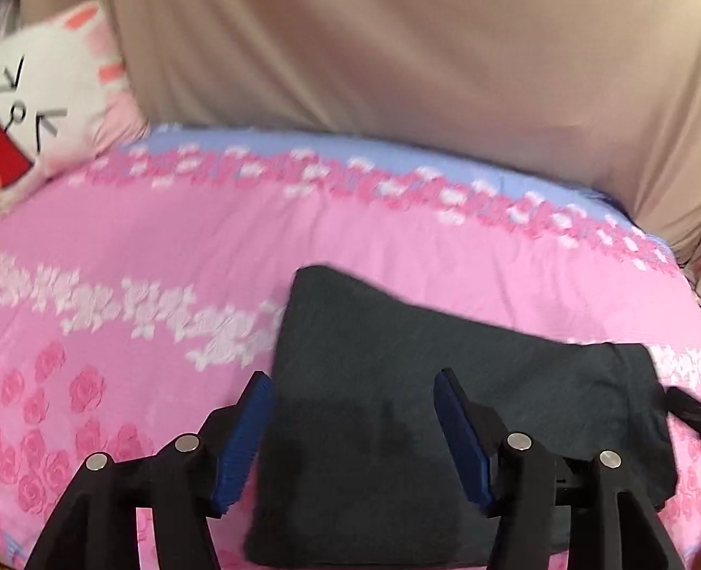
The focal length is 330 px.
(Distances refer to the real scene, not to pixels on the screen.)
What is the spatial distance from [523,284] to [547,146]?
300 mm

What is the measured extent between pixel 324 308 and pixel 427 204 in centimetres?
24.2

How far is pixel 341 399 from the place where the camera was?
0.678 feet

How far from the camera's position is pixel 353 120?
511mm

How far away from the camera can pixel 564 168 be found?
49.2cm

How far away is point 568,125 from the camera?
0.399m

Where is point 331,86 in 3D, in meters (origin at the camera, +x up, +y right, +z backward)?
(0.316, -0.031, -0.455)

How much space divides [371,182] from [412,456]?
35.8 cm

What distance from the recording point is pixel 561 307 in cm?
31.6

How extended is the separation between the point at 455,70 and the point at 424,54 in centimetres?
4.9

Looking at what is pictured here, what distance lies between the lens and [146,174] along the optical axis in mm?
410

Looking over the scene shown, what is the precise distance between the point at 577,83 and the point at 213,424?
563mm

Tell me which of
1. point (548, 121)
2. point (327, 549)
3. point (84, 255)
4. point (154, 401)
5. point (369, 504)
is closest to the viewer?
point (327, 549)

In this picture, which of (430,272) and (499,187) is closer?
(430,272)

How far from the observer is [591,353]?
0.236m

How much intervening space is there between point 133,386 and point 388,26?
1.610 feet

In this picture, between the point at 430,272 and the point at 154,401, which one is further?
the point at 430,272

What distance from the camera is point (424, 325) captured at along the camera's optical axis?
10.02 inches

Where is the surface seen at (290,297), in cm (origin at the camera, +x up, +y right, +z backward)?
(-0.9, -4.7, -25.7)

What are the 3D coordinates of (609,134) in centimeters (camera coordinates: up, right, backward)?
(26.5, 44.5, -39.2)

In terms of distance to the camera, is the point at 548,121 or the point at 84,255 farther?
the point at 548,121

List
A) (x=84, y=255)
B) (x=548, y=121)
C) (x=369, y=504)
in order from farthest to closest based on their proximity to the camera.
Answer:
(x=548, y=121), (x=84, y=255), (x=369, y=504)

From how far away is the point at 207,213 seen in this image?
352 millimetres
